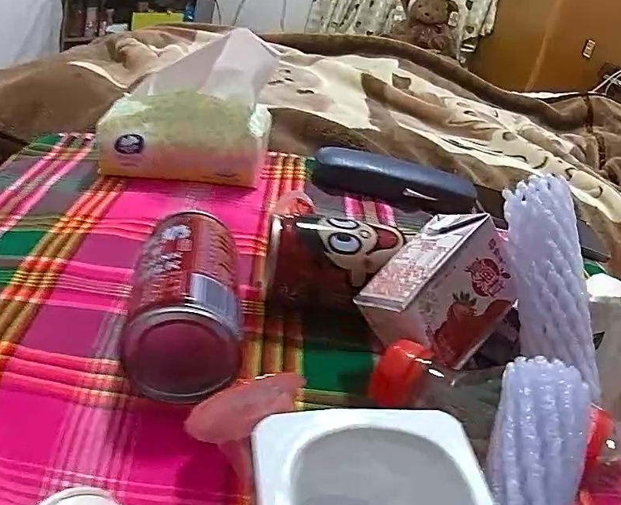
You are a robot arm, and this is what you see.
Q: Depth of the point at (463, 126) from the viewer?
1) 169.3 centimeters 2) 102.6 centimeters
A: 2) 102.6 centimeters
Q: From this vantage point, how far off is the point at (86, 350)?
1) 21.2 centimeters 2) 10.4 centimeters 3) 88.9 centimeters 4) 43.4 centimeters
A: 1) 21.2 centimeters
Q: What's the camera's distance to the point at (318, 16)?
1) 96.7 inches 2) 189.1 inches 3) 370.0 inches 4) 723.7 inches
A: 1) 96.7 inches
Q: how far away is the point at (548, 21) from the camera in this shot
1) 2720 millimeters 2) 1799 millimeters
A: 2) 1799 millimeters
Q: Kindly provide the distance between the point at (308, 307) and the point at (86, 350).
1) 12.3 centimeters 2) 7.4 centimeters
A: 1) 12.3 centimeters
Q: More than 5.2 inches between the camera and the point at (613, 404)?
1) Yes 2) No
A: 1) Yes
